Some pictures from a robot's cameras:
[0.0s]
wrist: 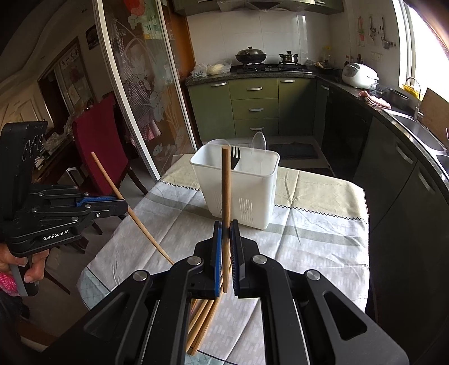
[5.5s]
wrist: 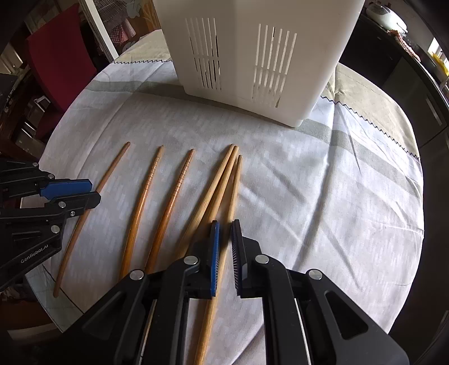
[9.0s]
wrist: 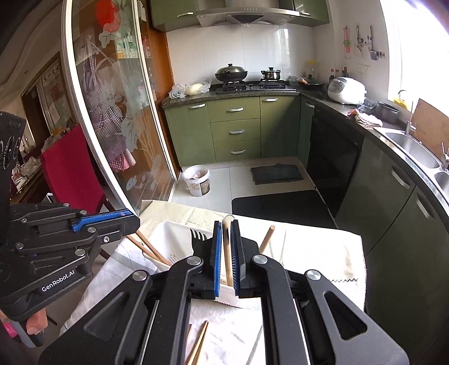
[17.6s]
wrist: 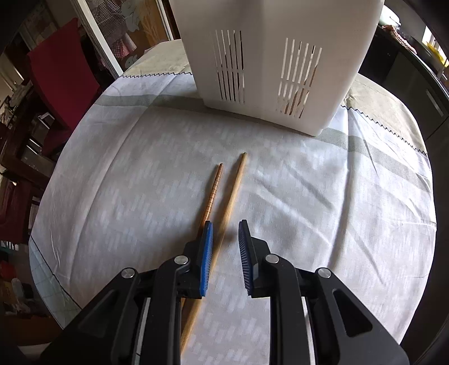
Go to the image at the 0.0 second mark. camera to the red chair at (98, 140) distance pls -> ~84.5 cm
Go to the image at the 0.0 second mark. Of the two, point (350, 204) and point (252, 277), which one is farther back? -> Point (350, 204)
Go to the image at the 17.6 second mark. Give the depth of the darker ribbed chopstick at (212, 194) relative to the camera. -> ~14.2 cm
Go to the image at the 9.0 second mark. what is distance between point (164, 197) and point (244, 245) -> ~141.9 cm
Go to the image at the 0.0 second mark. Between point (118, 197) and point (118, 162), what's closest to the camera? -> Point (118, 197)
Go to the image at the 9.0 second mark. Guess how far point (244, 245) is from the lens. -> ~9.5 cm
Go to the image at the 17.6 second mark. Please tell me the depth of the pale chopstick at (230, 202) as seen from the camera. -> ~13.8 cm
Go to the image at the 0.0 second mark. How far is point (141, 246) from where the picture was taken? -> ~35.9 cm
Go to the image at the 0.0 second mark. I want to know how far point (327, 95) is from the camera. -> ~113.2 cm
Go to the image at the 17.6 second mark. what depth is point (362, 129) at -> ~15.1 cm
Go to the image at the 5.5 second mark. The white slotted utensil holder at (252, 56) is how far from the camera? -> ~9.6 cm
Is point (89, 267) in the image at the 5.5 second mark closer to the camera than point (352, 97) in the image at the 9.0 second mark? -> Yes
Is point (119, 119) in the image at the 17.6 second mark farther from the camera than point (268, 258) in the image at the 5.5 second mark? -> Yes
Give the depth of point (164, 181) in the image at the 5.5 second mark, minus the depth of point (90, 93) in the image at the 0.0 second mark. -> -178.9 cm
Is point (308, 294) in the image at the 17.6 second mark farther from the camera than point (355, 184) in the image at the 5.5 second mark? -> No
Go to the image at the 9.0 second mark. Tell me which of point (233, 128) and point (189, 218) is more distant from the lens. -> Point (233, 128)
